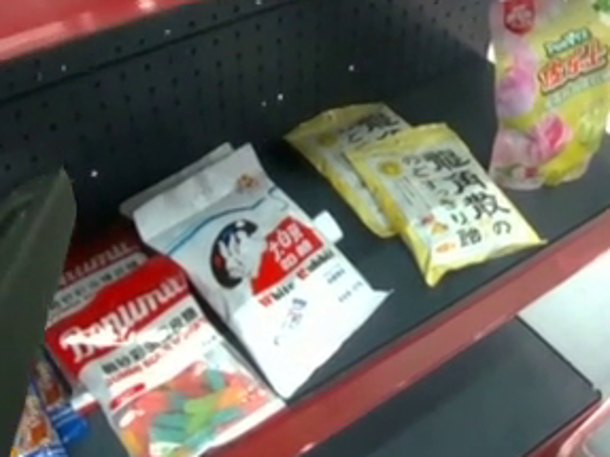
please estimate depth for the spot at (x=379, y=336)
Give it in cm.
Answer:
60.8 cm.
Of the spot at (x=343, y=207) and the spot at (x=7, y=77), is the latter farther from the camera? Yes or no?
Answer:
No.
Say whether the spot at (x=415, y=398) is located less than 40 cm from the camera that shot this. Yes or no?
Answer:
No.
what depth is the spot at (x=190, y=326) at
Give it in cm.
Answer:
56.9 cm.
